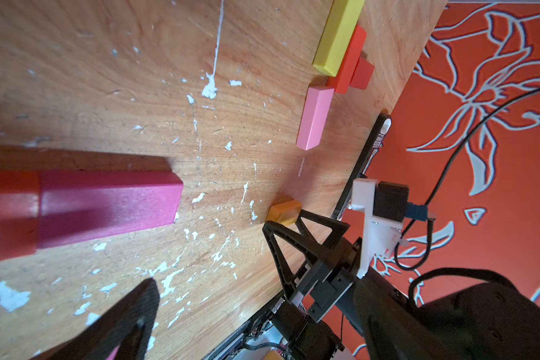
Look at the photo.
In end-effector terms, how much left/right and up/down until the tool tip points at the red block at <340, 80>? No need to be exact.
That's 4 in right and 3 in up.
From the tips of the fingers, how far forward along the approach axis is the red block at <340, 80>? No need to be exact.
Looks like 7 in.
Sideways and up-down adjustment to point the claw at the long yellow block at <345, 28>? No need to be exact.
Just 3 in right and 5 in up.
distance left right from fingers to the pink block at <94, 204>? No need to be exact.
That's 3 in left.
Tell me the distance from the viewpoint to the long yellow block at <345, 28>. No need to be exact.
Around 7 in.
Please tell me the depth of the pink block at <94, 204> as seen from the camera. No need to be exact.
I'd estimate 4 in.
